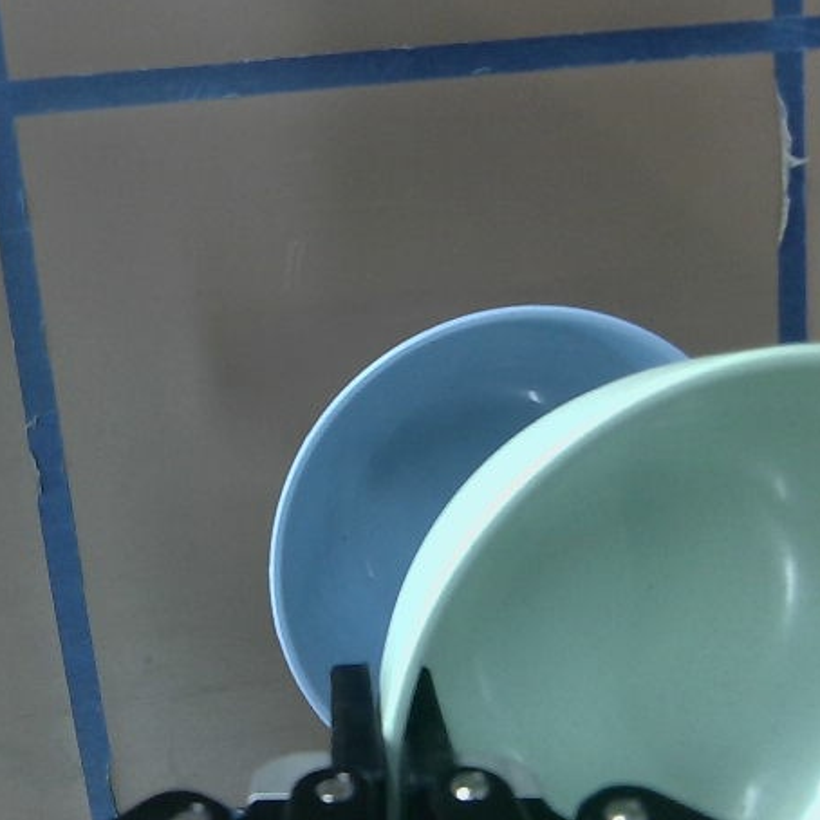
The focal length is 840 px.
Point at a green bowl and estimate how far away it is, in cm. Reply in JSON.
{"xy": [643, 600], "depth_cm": 17.7}
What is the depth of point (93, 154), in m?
0.246
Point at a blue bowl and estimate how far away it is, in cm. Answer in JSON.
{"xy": [407, 432], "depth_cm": 25.0}
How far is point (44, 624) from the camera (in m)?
0.269
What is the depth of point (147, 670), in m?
0.274
